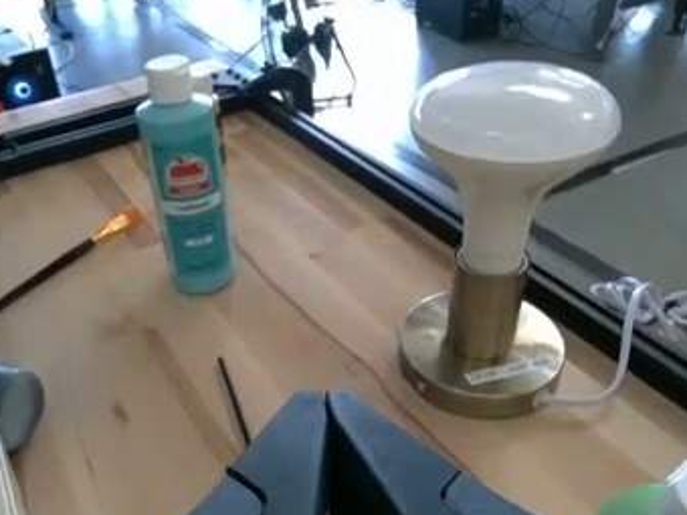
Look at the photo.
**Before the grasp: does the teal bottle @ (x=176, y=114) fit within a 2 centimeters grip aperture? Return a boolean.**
false

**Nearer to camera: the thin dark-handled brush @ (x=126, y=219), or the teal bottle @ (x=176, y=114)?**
the teal bottle

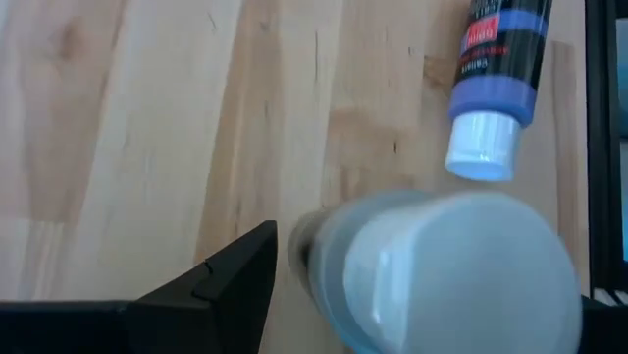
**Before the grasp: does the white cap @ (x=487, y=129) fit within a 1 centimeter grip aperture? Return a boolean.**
false

